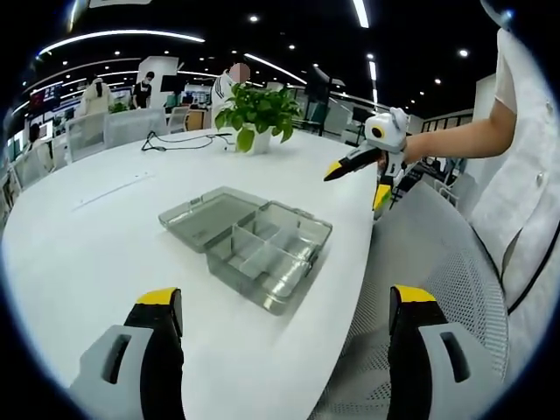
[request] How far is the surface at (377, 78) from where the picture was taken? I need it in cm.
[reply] Maybe 357.3 centimetres.
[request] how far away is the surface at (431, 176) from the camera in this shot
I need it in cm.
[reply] It's roughly 201.0 centimetres from the lens.
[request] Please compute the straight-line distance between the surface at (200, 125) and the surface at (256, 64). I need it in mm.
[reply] Roughly 2498 millimetres in a straight line.
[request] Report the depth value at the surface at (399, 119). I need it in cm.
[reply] It's 25.0 centimetres away.
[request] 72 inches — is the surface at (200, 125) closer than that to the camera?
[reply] no
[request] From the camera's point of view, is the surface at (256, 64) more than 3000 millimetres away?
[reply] yes
